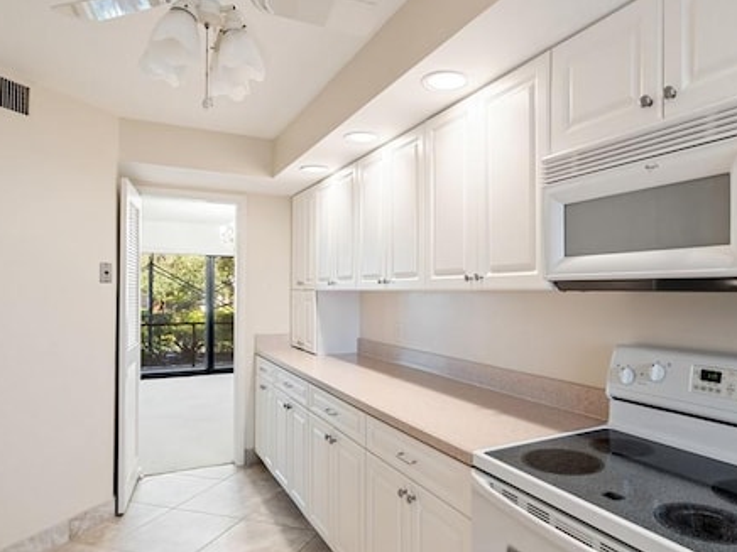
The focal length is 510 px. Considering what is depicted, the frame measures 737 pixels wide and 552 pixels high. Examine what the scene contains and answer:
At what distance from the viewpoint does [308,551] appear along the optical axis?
275cm

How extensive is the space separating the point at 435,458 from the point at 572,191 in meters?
0.95

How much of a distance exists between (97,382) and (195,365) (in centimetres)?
547

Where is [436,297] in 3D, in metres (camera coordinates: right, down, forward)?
(0.40, 0.13, 2.88)

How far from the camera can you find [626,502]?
107cm

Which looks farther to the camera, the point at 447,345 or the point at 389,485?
the point at 447,345

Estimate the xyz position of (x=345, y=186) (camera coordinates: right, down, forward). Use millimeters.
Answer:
(-134, -569, 3309)

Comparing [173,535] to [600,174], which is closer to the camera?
[600,174]

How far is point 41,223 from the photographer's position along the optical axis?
116 inches

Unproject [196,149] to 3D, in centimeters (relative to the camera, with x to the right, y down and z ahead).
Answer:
(-117, -87, 366)

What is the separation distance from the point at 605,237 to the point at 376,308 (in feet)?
7.84

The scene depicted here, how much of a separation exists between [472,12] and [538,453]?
1.32 meters

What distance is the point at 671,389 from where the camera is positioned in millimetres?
1436

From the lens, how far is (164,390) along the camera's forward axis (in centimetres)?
727

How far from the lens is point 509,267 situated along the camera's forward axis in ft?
5.86

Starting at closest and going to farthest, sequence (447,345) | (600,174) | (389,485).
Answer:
(600,174), (389,485), (447,345)

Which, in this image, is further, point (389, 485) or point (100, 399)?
point (100, 399)

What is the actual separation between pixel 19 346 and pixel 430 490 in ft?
7.77

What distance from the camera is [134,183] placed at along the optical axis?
13.1ft

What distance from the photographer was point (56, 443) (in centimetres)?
300

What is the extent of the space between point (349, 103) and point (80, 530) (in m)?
2.86

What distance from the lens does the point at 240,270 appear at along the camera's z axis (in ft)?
13.8

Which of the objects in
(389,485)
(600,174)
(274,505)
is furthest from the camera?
(274,505)
